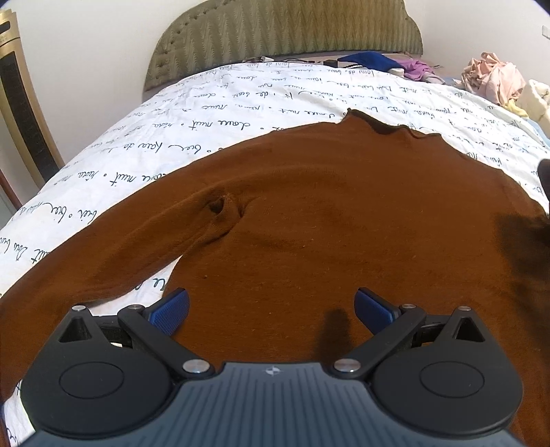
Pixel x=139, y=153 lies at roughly 31 cm from the camera.
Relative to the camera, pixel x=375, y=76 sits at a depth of 52 cm.
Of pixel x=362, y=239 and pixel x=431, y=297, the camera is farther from pixel x=362, y=239.
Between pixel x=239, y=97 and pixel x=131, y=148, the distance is 22 cm.
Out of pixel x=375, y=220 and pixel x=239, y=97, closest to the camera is pixel x=375, y=220.
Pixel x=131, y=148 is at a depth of 32 cm.
